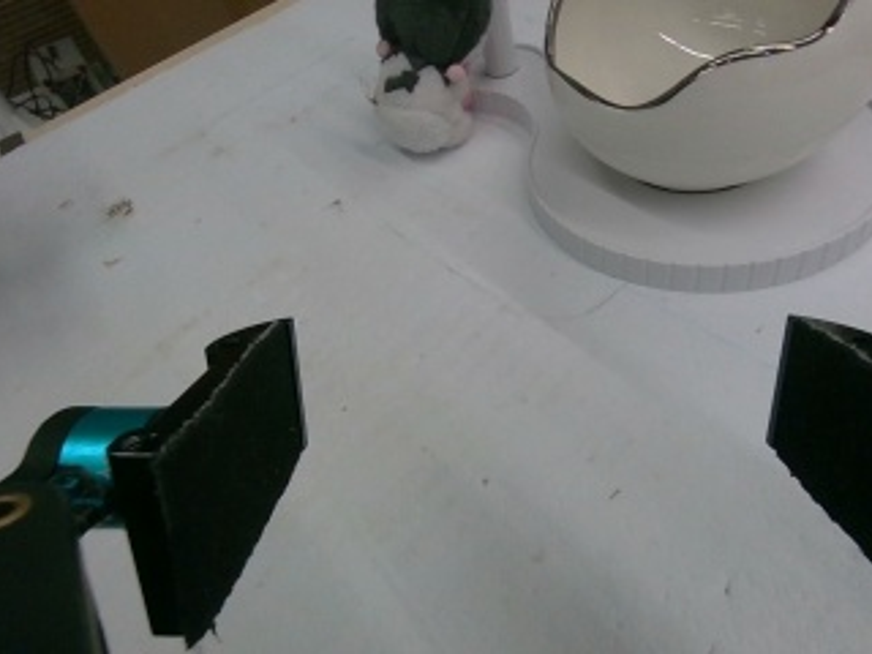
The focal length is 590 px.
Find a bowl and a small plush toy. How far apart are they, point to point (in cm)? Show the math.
Bowl: at (709, 88), depth ≈ 19.6 cm
Small plush toy: at (431, 31), depth ≈ 29.6 cm
Difference across the image ≈ 12.1 cm
Depth difference = 29.6 - 19.6 = 10.0 cm
Total distance = √(difference across the image² + depth difference²) = √(12.1² + 10.0²) = 15.7 cm
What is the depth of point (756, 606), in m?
0.166
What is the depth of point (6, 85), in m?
2.020
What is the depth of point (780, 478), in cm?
18.8
